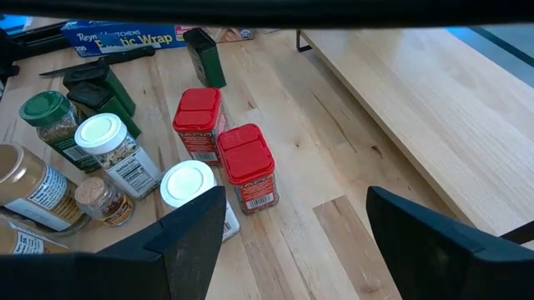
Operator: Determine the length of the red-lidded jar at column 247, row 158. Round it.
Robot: Around 10cm, longest side.
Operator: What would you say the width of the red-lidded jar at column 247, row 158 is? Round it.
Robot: Approximately 5cm.
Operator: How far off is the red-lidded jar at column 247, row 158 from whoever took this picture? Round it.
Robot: That's 26cm.
